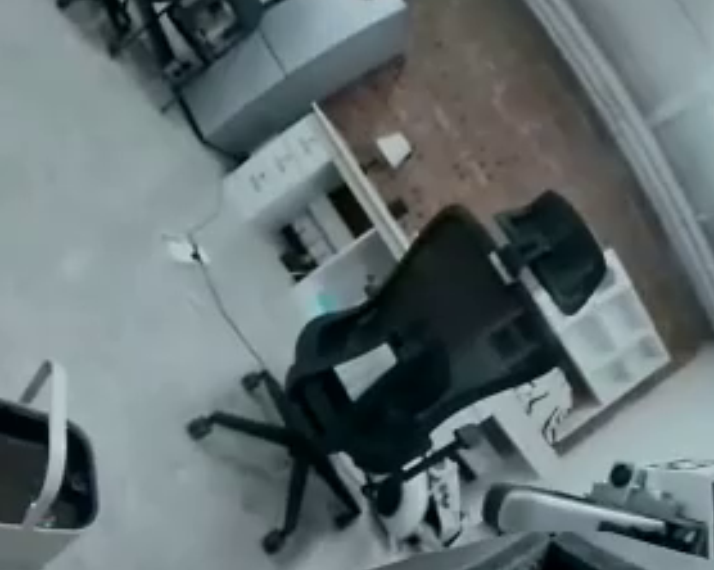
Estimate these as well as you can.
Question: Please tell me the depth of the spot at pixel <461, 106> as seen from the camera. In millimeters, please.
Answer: 2736 millimeters.

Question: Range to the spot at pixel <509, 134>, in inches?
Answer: 104.5 inches.

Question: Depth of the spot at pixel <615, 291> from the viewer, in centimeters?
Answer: 224.3 centimeters.

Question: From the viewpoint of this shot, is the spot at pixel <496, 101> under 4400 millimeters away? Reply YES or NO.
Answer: YES.

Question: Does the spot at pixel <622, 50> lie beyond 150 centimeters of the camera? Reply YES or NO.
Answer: YES.

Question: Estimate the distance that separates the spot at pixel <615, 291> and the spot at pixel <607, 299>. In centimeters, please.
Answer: 7.8 centimeters.

